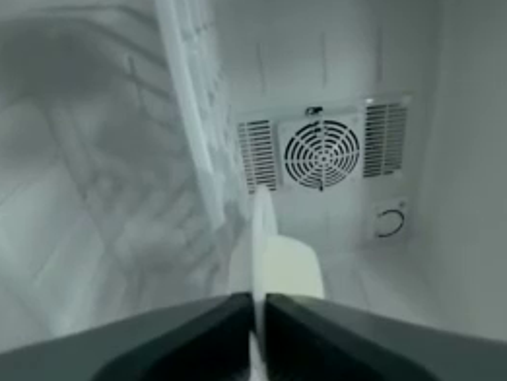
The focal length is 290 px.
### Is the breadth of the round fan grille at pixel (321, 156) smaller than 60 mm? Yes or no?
no

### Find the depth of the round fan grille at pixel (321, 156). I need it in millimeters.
approx. 298 mm

